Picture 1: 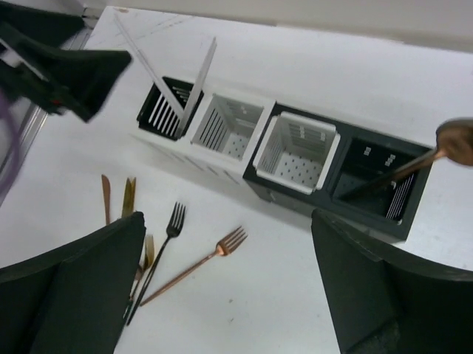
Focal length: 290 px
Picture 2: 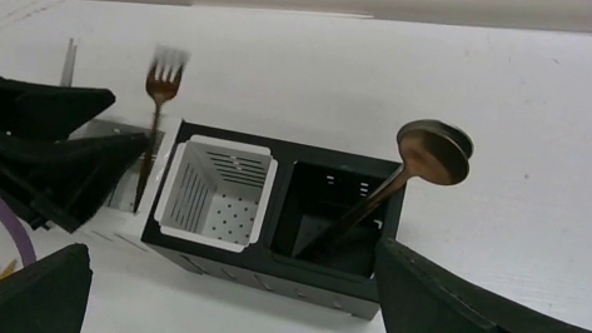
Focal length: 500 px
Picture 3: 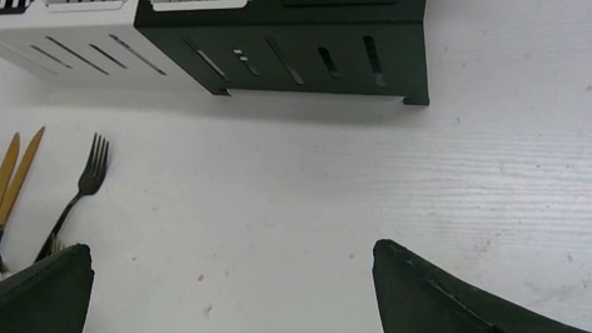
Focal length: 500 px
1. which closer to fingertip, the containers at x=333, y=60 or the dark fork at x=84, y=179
the containers
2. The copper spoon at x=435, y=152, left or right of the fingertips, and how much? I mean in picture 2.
12.5 cm right
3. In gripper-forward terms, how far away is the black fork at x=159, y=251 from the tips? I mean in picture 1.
approximately 13.9 cm
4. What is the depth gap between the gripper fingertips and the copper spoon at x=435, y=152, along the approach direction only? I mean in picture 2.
approximately 13.8 cm
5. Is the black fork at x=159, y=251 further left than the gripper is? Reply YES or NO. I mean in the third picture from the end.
YES
